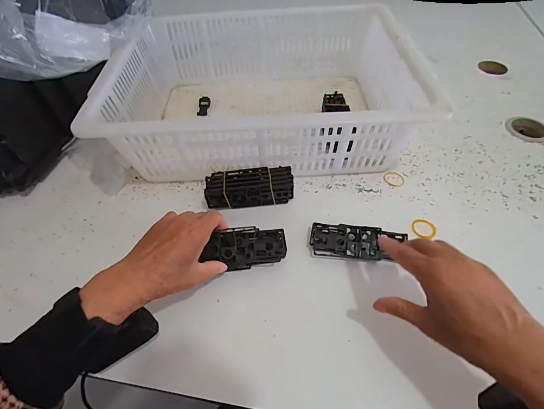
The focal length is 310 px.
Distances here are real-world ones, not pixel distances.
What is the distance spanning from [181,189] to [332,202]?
245mm

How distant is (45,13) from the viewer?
46.5cm

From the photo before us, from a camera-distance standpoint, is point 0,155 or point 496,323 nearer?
point 496,323

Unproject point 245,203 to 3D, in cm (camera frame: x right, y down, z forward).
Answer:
(-4.0, -0.2, 46.3)

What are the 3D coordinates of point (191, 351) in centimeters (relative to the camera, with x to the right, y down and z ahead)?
(-9.0, 16.4, 34.4)

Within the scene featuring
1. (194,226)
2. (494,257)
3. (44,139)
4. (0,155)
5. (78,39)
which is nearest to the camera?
(194,226)

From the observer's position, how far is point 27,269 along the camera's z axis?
0.43 meters

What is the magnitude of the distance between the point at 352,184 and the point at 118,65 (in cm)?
43.2

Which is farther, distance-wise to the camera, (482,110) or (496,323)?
(482,110)

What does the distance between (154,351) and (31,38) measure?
0.49 meters

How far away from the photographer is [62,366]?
0.825ft

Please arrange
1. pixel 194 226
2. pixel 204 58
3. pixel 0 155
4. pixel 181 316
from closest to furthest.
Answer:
pixel 194 226, pixel 181 316, pixel 0 155, pixel 204 58

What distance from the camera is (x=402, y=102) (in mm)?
490

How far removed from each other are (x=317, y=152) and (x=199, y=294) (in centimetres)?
25.3

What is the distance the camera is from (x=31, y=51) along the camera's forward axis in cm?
42.5

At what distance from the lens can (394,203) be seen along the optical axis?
1.526 feet

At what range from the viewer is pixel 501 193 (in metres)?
0.47

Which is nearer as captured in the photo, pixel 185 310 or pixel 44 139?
pixel 185 310

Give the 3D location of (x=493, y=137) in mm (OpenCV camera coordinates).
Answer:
(393, -119, 548)

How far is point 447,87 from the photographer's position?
643mm

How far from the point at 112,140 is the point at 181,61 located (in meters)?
0.34

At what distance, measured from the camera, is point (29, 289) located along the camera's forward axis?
407 mm

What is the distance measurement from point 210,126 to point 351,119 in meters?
0.18
